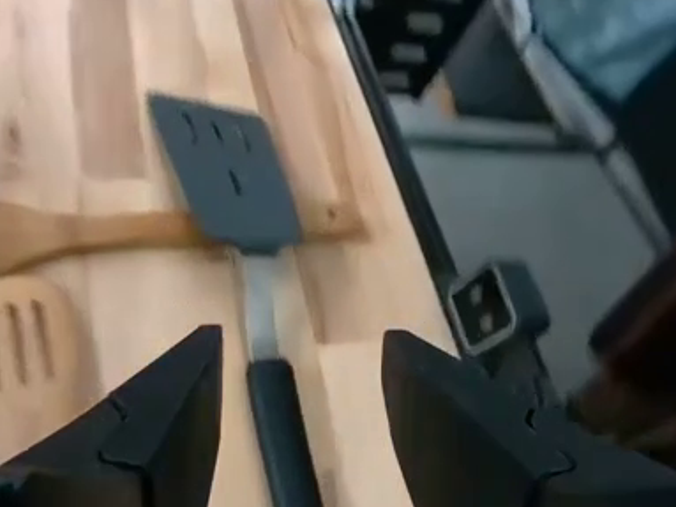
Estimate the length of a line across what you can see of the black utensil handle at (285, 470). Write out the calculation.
Real size ≈ 2.3 cm
Edges: (267, 475), (312, 464)
Apparent size = √((312 − 267)² + (475 − 464)²) = 46 px
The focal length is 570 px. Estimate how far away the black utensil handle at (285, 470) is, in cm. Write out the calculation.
Depth = focal length × real size ÷ apparent size = 570 × 2.3 ÷ 46 = 28.5 cm
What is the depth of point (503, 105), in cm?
183.4
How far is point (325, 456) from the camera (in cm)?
30.3
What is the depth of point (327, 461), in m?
0.301
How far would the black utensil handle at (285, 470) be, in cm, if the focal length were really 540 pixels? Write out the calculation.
Depth = focal length × real size ÷ apparent size = 540 × 2.3 ÷ 46 = 27.0 cm
